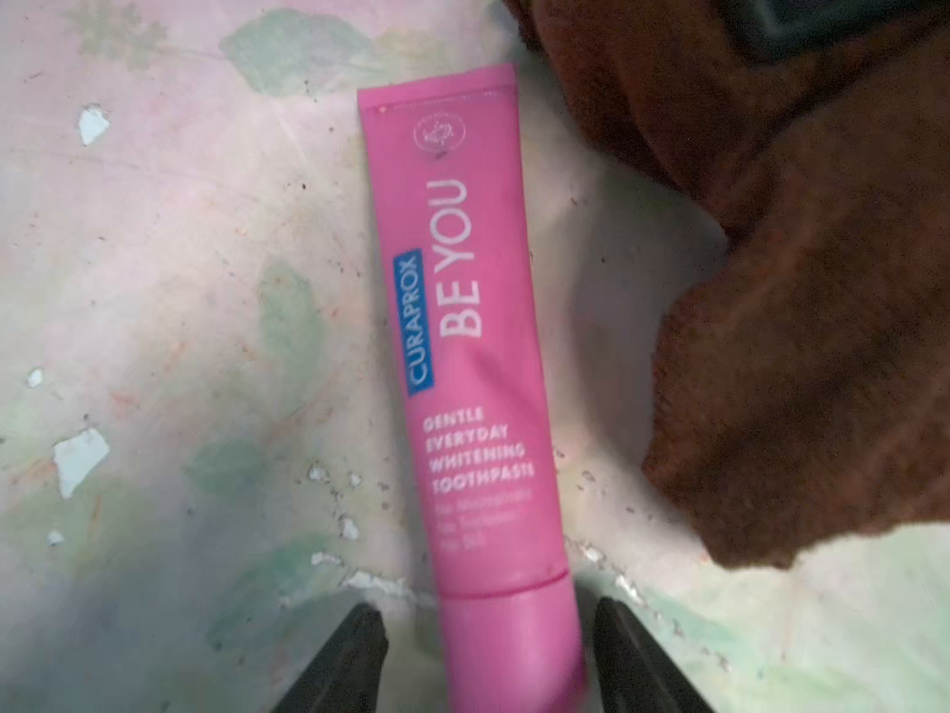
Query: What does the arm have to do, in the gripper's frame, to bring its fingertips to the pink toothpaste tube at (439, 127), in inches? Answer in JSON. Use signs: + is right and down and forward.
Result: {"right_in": -0.5, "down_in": -3.8, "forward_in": 2.3}
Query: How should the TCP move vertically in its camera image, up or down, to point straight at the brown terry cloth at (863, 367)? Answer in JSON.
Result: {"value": "up"}
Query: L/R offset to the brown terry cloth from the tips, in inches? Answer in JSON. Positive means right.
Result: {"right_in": 2.3}
